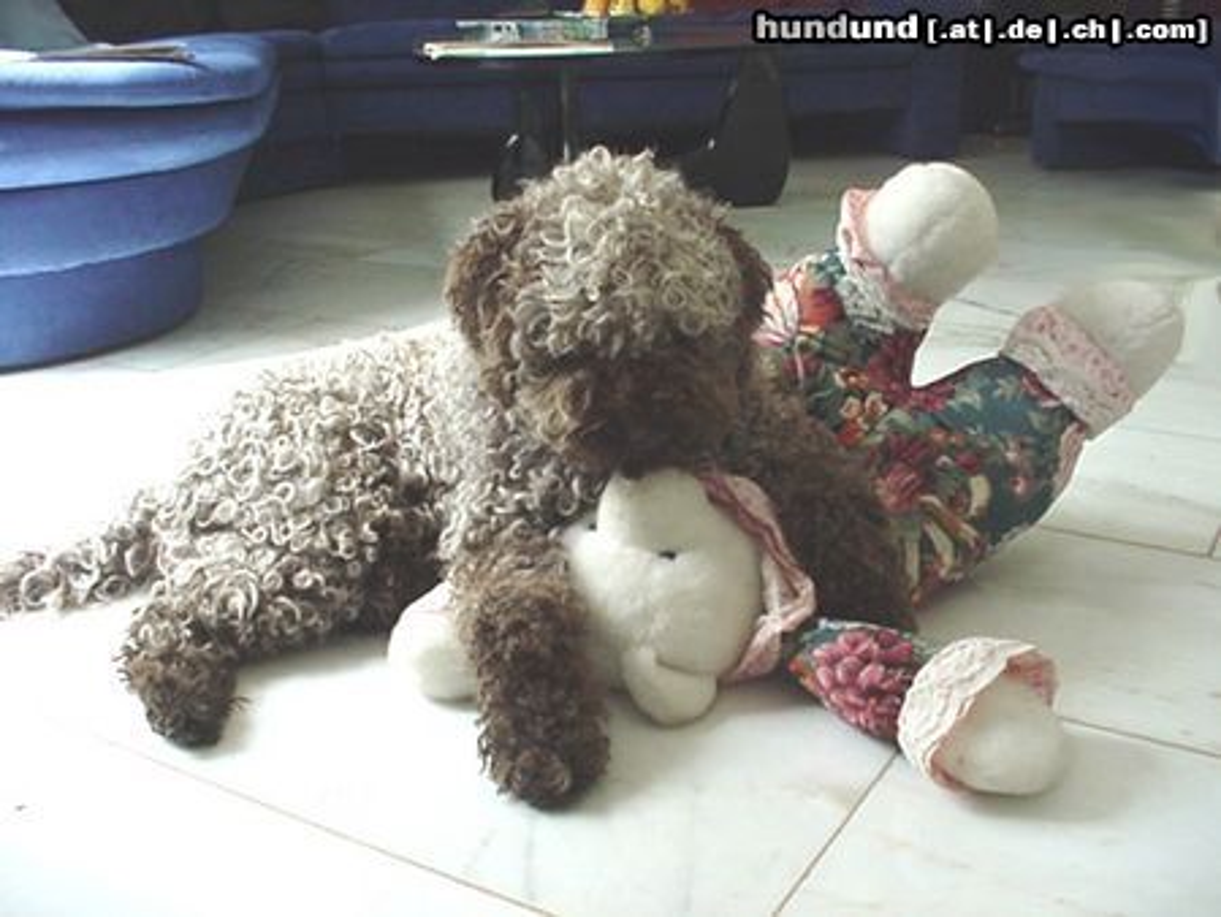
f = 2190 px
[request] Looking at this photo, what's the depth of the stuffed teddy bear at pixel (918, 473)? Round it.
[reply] 6 ft
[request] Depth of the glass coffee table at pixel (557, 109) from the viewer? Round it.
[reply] 13 ft
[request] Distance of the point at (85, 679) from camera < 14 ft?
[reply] yep
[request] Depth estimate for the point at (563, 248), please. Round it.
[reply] 6 ft
